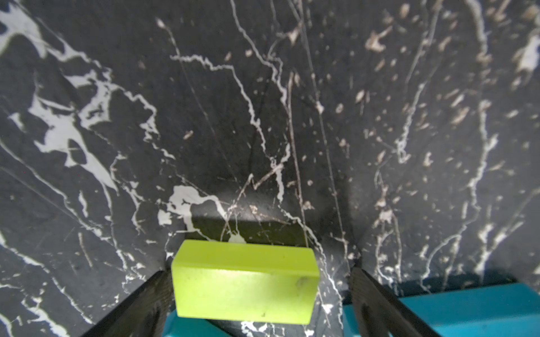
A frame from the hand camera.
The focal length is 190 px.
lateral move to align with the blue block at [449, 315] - right: 88 millimetres
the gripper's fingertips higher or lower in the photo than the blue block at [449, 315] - higher
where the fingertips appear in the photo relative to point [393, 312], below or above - above
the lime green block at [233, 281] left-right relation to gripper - left
